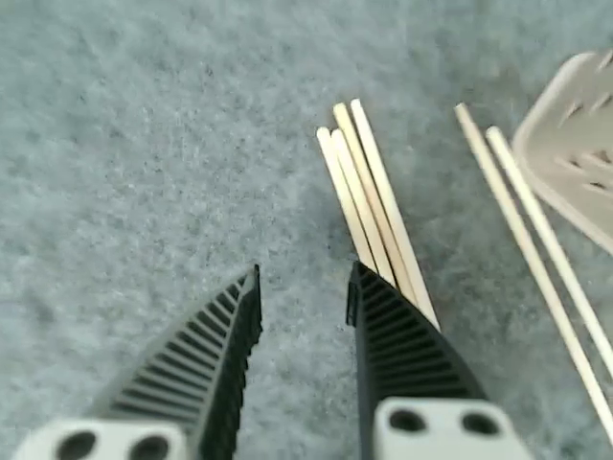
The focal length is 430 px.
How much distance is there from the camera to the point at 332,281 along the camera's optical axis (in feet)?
0.64

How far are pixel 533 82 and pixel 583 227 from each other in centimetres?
7.2

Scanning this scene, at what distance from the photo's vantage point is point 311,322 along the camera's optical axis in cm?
19.5

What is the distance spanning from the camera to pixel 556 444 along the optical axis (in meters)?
0.21

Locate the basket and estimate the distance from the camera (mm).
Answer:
(574, 144), 168 mm

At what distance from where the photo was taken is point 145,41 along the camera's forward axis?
7.23 inches

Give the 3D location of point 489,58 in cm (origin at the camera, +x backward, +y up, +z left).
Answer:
(-20.2, 8.0, -8.6)

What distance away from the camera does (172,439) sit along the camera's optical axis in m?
0.07

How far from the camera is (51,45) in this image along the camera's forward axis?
179 millimetres

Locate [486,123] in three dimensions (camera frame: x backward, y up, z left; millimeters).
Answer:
(-202, 50, -84)

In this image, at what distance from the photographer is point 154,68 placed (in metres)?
0.18

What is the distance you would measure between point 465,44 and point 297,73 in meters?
0.08

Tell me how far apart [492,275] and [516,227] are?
0.082 ft

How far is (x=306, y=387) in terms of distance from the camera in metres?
0.20

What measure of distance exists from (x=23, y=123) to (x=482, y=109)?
0.20 metres
